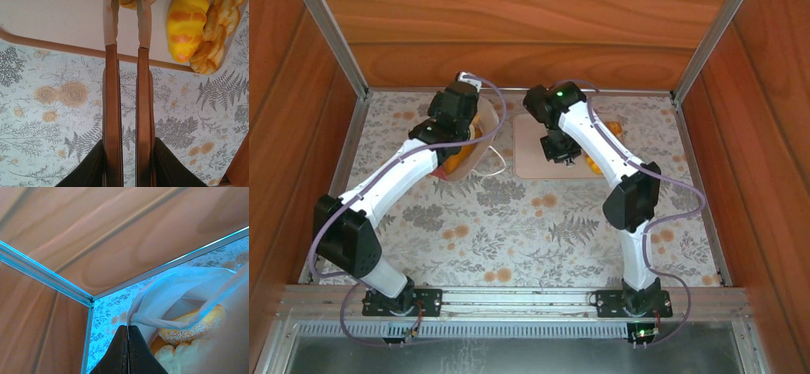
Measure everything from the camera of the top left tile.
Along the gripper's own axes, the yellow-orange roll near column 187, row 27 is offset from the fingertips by 9 centimeters right, 6 centimeters up and 17 centimeters forward.
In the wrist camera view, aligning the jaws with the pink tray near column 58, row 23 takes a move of 9 centimeters left and 7 centimeters up.
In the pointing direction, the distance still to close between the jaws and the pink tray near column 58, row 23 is 16 centimeters.
